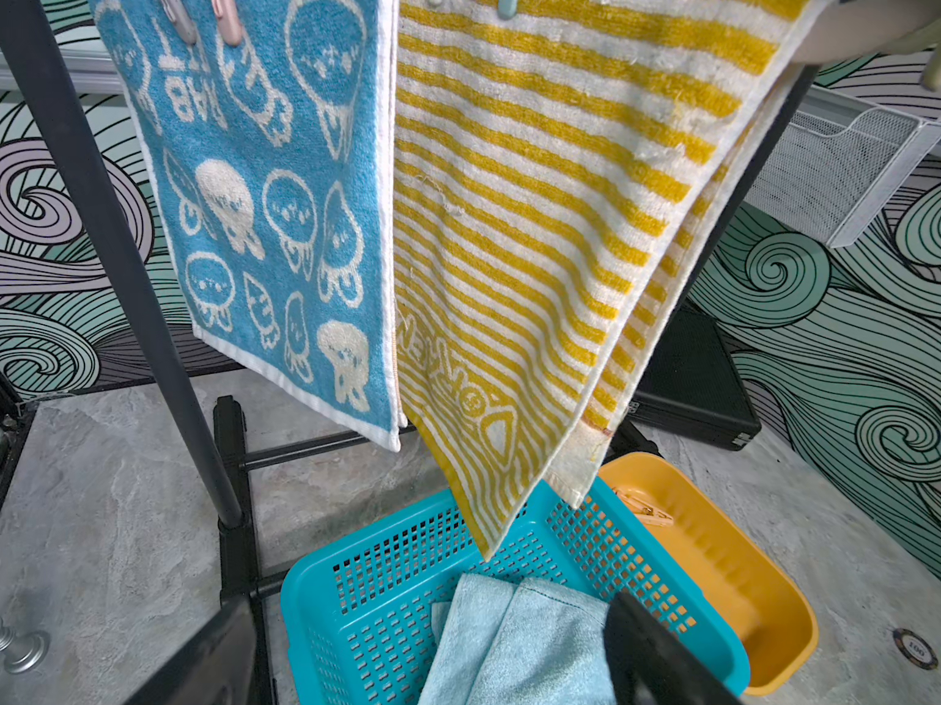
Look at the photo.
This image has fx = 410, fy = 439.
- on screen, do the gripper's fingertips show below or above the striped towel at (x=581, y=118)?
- In the image, the gripper's fingertips are below the striped towel at (x=581, y=118).
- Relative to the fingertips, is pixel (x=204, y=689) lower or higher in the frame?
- Pixel (x=204, y=689) is lower in the frame.
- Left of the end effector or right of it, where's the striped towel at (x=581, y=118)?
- That's right.
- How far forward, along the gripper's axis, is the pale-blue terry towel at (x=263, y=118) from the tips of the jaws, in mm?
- 199 millimetres or so.
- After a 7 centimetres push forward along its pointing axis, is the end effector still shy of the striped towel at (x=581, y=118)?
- yes
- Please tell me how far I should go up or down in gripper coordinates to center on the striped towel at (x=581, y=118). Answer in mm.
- Move 101 millimetres up.
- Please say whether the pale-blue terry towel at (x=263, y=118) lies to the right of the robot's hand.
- no
